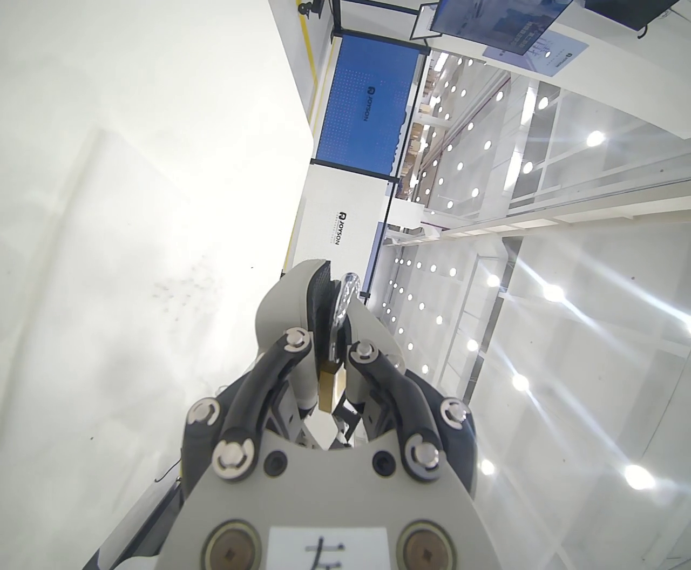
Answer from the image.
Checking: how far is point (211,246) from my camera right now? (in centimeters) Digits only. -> 29.6
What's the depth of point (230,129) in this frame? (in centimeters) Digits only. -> 26.7
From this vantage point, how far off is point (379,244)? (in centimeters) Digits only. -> 290.1
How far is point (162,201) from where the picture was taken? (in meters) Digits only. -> 0.202
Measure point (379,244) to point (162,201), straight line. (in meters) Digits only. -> 2.797
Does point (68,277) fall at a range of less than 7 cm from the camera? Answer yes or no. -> No.
